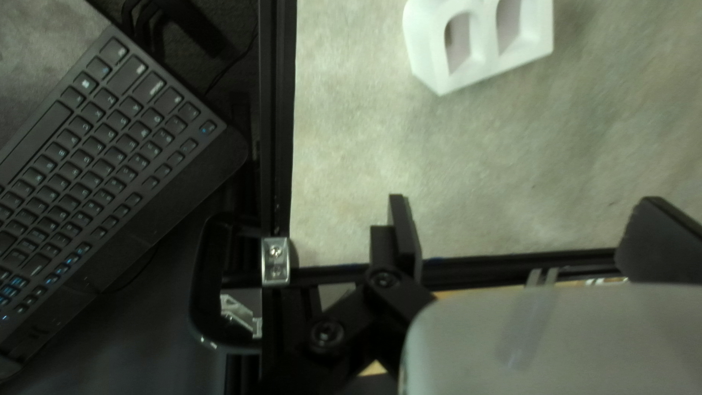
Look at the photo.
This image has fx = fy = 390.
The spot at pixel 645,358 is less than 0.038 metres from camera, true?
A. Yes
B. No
B
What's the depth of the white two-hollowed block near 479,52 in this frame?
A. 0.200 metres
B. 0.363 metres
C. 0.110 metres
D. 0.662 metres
A
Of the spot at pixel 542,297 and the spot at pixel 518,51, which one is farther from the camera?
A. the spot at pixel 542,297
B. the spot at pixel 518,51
B
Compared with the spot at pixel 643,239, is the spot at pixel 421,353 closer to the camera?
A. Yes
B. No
A
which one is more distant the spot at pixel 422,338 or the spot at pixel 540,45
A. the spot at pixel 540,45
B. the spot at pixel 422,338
A
